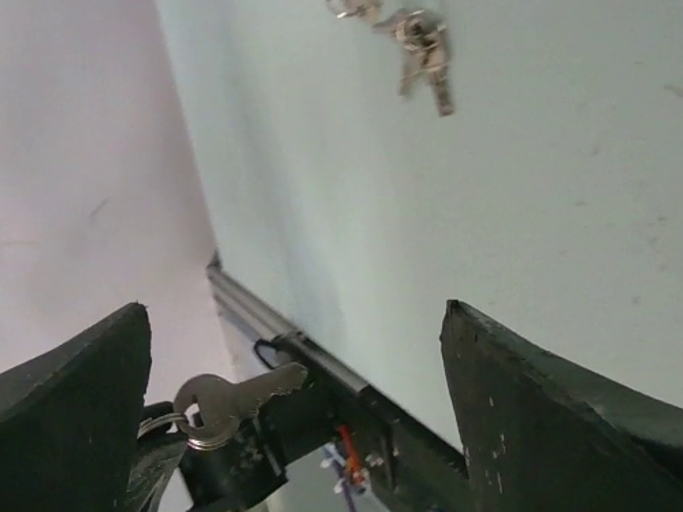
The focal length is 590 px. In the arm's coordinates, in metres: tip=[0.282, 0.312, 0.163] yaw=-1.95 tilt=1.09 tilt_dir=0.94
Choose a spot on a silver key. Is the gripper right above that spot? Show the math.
Silver key: at (207, 390)
Where the gripper would land: (666, 168)
Error right in the image ~ -0.014 m
Error up in the image ~ -0.033 m
Image right, in the arm's axes = (cos(yaw), sin(yaw)) = (cos(-1.95), sin(-1.95)) = (-0.370, -0.929)
Image up, in the arm's axes = (-sin(yaw), cos(yaw)) = (0.929, -0.370)
Move = error right * image right + error up * image up = -0.014 * (-0.370, -0.929) + (-0.033) * (0.929, -0.370) = (-0.025, 0.025) m
Target = tip + move = (0.282, 0.312) + (-0.025, 0.025) = (0.257, 0.337) m
Distance to move = sqrt((-0.025)**2 + 0.025**2) = 0.035 m
Lined up (within 0.02 m)? 0.035 >= 0.02, so no
